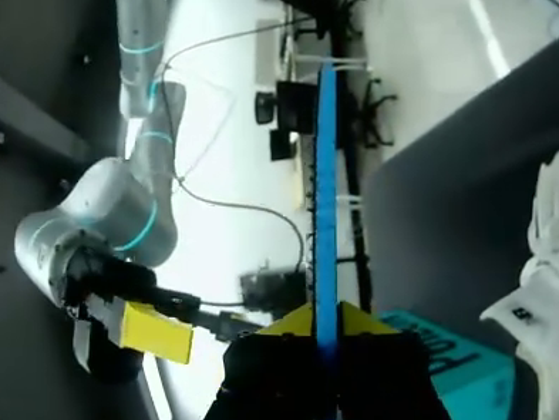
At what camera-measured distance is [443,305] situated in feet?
1.589

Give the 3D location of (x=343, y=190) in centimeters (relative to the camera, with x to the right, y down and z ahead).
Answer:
(69.6, -21.6, 322.2)

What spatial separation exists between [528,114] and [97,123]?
364.2 cm

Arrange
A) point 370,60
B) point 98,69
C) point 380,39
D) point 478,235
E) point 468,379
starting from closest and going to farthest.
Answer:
point 468,379, point 478,235, point 380,39, point 370,60, point 98,69

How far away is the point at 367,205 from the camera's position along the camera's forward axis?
88.7 centimetres

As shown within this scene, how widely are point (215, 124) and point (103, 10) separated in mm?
2394

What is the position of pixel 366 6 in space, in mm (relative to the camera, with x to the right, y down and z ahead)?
(797, -2053, 2429)

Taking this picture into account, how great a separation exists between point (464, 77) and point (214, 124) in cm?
260.9

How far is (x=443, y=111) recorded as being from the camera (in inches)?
60.15

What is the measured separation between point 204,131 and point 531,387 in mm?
3375

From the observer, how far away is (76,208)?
0.939 feet

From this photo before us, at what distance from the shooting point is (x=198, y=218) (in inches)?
122.99

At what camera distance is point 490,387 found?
10.92 inches

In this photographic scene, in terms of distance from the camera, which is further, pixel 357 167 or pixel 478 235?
pixel 357 167

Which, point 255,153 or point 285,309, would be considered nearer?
point 285,309

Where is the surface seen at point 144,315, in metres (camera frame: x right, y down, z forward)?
(-0.072, 0.054, 0.139)

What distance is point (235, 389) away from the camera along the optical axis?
0.246ft

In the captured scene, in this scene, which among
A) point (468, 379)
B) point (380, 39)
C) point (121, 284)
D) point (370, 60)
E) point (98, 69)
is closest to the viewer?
point (121, 284)

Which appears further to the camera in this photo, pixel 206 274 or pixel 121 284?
pixel 206 274

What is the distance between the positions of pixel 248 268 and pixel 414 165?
8.780ft

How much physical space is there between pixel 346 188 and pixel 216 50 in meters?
2.326

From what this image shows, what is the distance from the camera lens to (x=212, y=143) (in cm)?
319.9

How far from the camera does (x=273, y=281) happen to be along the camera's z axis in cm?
270.6
